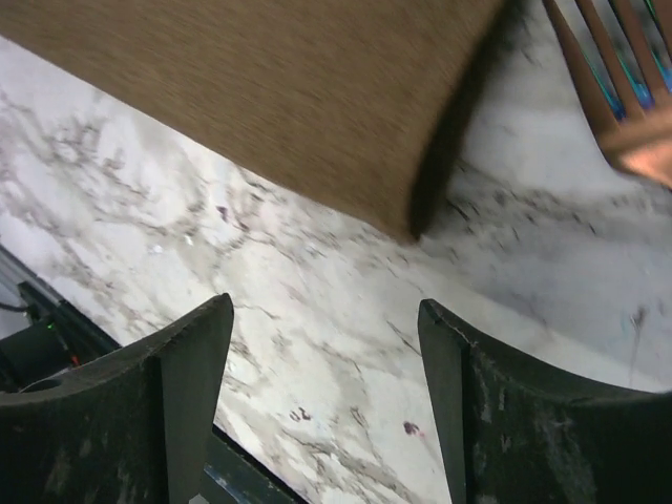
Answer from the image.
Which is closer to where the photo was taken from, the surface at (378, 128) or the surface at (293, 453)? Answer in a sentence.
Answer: I'd say the surface at (378, 128).
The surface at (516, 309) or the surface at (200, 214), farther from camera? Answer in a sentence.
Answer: The surface at (200, 214) is more distant.
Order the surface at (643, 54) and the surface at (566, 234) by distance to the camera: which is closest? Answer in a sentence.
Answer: The surface at (643, 54) is nearer the lens.
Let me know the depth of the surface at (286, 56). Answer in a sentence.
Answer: I'd estimate 15.6 centimetres.
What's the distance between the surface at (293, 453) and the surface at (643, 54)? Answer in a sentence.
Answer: It comes to 29.1 centimetres.
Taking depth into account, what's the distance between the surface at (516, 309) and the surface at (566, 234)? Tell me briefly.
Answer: Straight line: 3.4 centimetres.
